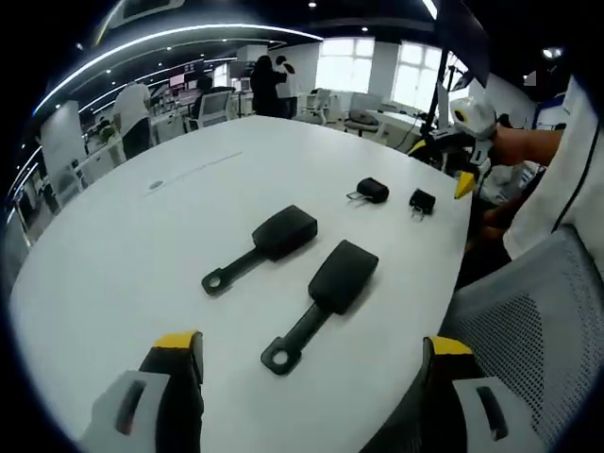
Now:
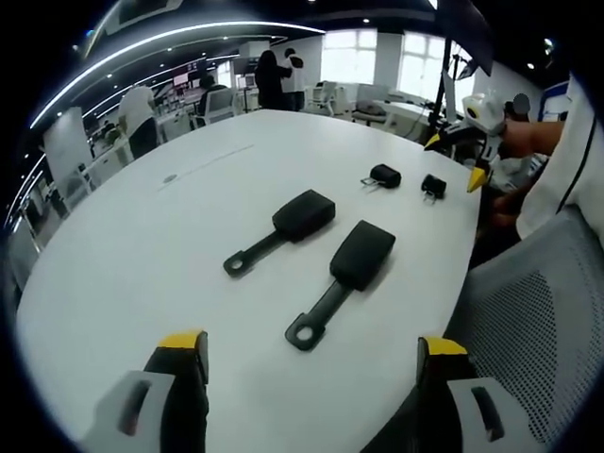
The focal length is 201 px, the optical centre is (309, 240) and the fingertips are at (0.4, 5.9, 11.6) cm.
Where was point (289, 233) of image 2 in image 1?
[268, 251]
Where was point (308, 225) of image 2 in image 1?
[288, 243]
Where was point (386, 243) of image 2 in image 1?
[369, 265]
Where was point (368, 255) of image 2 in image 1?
[349, 277]
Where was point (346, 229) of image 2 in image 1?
[327, 249]
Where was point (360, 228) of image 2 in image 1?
[341, 249]
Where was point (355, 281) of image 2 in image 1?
[334, 305]
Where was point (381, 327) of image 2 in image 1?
[361, 351]
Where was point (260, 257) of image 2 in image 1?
[238, 275]
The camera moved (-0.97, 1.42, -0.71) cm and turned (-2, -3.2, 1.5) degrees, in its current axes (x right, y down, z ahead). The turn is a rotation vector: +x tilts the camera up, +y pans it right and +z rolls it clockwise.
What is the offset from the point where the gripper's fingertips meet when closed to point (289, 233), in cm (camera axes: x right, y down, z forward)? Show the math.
Same point in image 1: (268, 251)
Lens distortion: small
Without the rotation = (268, 251) rotated by (2, 3.2, -1.5) degrees = (280, 245)
Parallax in y = 245 - 233 = 12 px
Pixels from centre = 245 - 240 = 5 px
Depth = (focal length × move down - pixels from centre × move ahead) / parallax = (201 × 1.42 - 5 × (-0.71)) / 12 = (285.42 - (-3.55)) / 12 = 288.97 / 12 = 24.1 cm
Right of the camera = (x - centre x) × depth / focal length = (289 - 309) × 24.1 / 201 = -2.4 cm
Down from the camera = (y - centre y) × depth / focal length = (233 - 240) × 24.1 / 201 = -0.8 cm
Offset = (right, down, depth) - fingertips = (-2.4, -0.8, 24.1) - (0.4, 5.9, 11.6) = (-2.8, -6.7, 12.5) cm
Between the fingers? no
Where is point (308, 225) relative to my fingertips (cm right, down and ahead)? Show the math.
Same point in image 1: (288, 243)
Lens distortion: too large to triangulate
Depth ≈ 24.7 cm
Right of the camera = (x - centre x) × depth / focal length = (308 - 309) × 24.7 / 201 = -0.1 cm
Down from the camera = (y - centre y) × depth / focal length = (225 - 240) × 24.7 / 201 = -1.8 cm
Offset = (right, down, depth) - fingertips = (-0.1, -1.8, 24.7) - (0.4, 5.9, 11.6) = (-0.5, -7.7, 13.1) cm
Between the fingers? no
